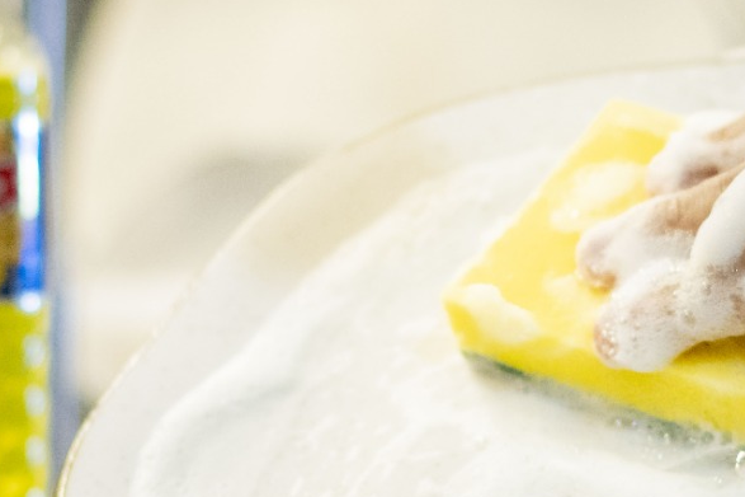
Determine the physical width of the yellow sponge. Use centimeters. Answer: Approximately 7.4 centimeters.
